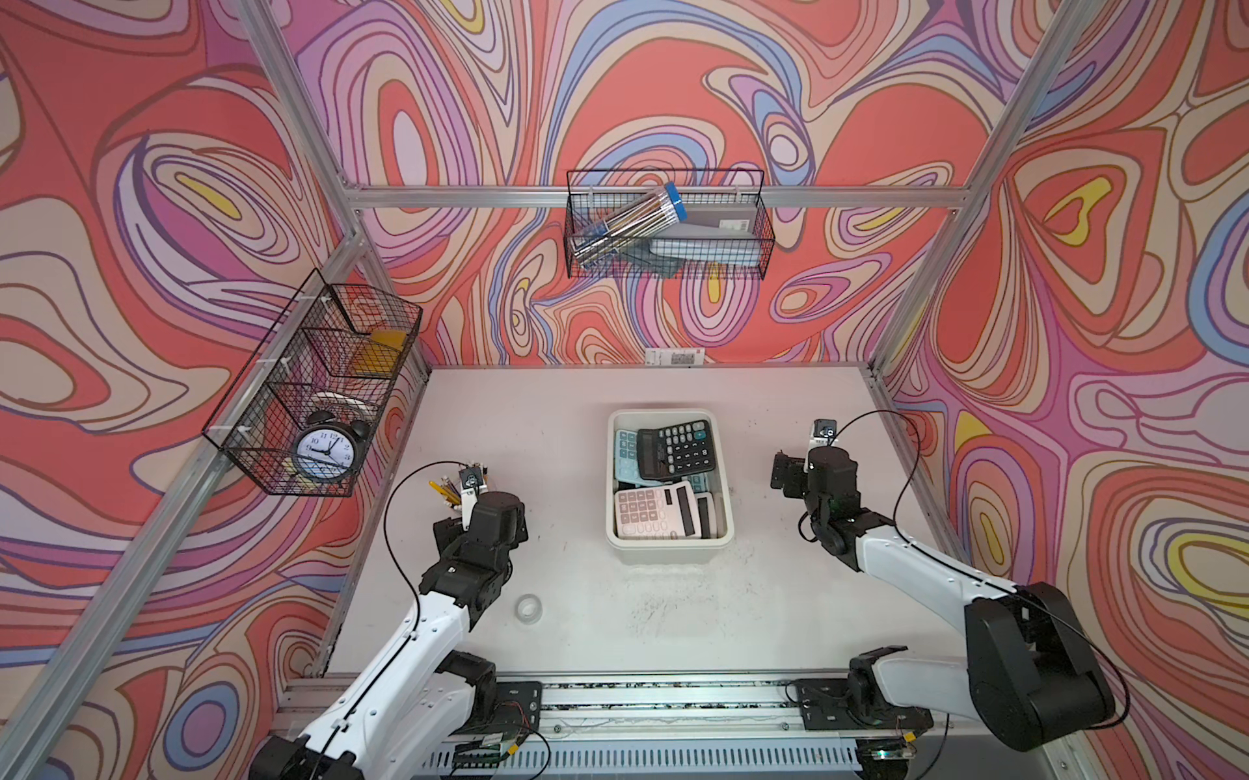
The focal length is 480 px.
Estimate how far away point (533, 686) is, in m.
0.76
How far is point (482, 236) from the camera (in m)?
0.99
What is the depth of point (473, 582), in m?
0.58
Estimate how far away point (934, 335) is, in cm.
105.1
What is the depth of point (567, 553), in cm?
91.7
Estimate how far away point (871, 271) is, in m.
1.07
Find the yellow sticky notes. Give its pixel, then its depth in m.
(379, 355), 0.799 m
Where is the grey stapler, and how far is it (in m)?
(719, 243), 0.898 m
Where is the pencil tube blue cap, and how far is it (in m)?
(663, 207), 0.791 m
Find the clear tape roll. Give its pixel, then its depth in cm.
(527, 607), 84.9 cm
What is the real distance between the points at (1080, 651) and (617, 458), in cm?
66.9
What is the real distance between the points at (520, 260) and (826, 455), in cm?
74.3
